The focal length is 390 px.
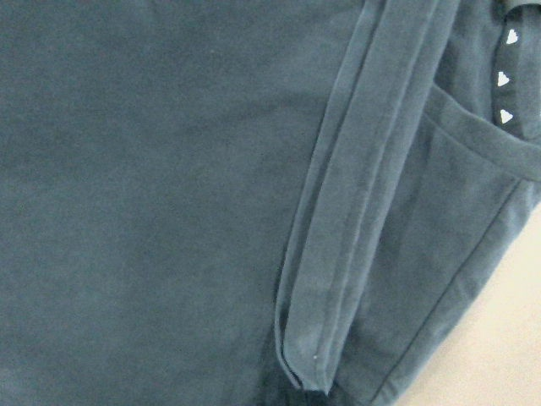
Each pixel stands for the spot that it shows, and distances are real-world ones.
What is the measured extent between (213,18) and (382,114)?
0.300ft

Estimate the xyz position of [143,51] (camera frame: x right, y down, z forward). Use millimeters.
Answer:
(-60, -70, 182)

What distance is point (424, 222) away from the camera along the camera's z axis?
184mm

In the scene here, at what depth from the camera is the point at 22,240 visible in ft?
0.551

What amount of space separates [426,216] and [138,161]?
13.6 centimetres

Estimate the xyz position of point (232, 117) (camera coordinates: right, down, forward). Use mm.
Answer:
(-18, -39, 182)

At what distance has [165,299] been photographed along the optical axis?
6.74 inches

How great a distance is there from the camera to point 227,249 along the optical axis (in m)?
0.176

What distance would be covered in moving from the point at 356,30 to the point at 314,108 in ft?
0.143

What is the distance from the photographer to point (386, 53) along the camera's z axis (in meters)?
0.181

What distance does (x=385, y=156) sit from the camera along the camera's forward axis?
6.90 inches

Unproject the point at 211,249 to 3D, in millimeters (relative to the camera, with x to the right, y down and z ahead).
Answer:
(-27, 21, 176)

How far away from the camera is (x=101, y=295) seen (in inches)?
6.61

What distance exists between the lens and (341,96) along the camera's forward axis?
18.3 cm

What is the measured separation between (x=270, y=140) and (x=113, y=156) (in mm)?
71

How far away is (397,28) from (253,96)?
7.5cm

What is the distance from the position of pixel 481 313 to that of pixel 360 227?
75mm

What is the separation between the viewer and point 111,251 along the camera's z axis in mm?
171
